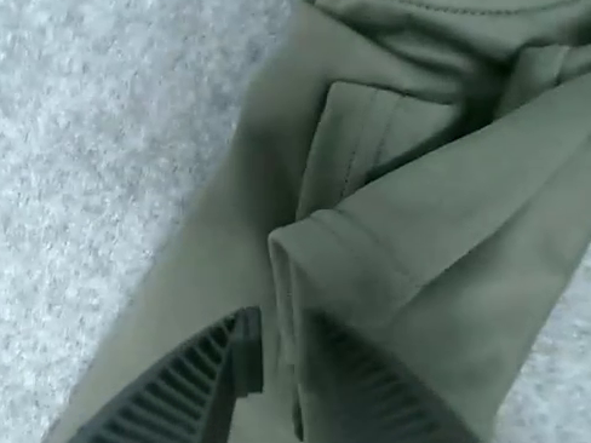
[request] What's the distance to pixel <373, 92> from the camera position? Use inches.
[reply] 5.5 inches.
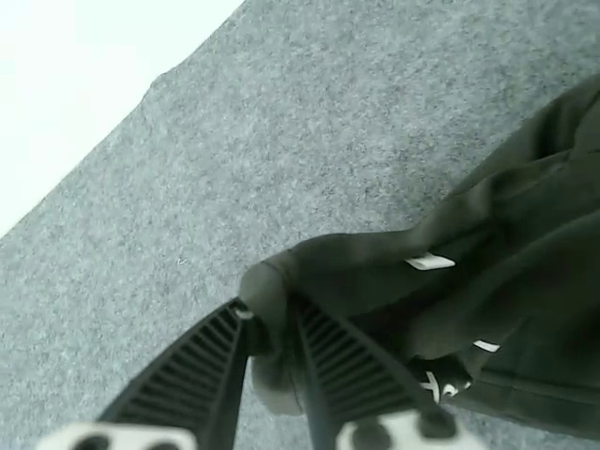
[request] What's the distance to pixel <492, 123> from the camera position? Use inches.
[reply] 9.4 inches.
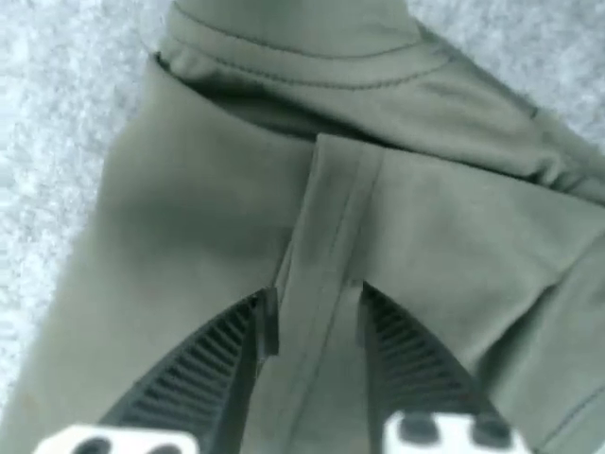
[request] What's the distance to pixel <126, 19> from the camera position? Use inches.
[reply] 5.7 inches.
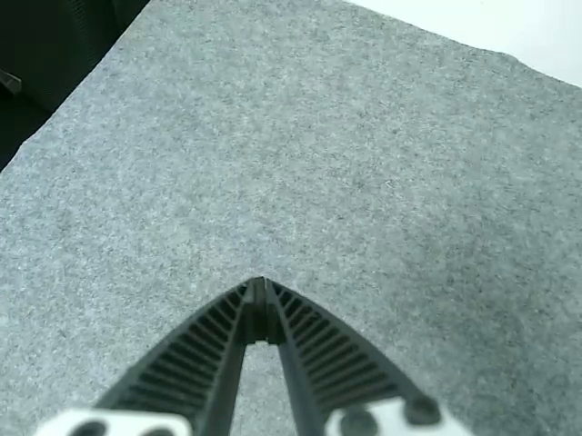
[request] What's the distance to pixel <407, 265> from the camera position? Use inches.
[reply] 13.5 inches.
